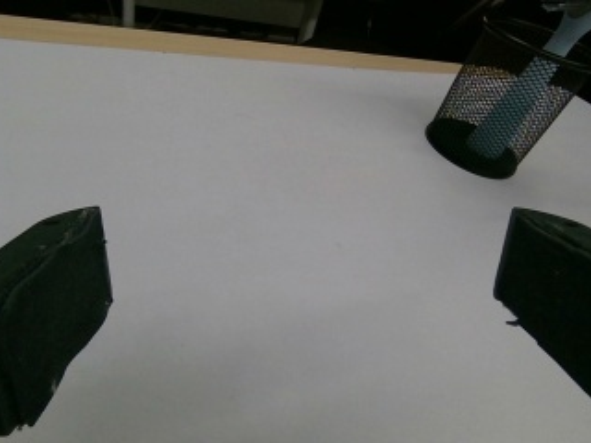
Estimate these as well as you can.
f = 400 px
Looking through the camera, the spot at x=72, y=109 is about 24.4 centimetres away.
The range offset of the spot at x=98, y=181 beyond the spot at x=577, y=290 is 13.0 centimetres.
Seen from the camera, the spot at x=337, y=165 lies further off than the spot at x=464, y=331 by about 7.8 centimetres.
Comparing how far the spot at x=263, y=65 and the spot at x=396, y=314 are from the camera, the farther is the spot at x=263, y=65.
